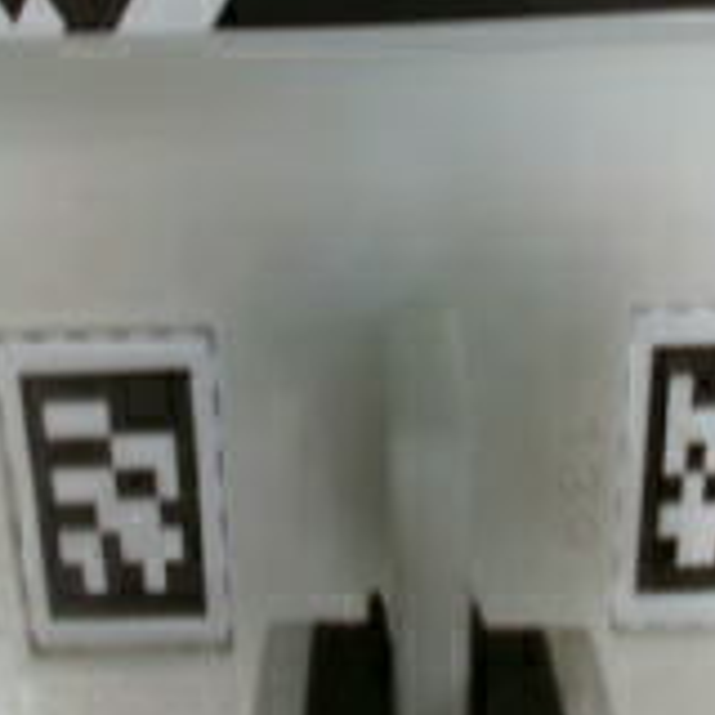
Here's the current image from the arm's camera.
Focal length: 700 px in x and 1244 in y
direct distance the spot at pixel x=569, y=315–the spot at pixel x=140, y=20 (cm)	8
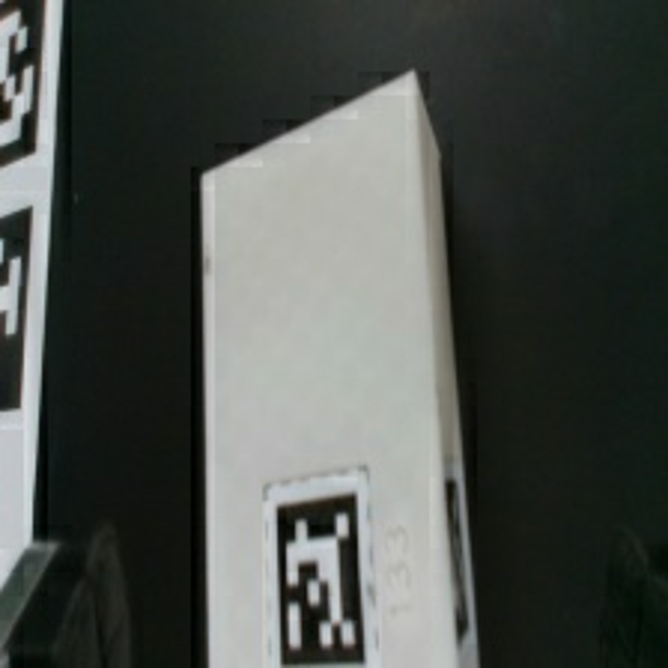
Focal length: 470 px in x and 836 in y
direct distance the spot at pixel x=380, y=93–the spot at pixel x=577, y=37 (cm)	5
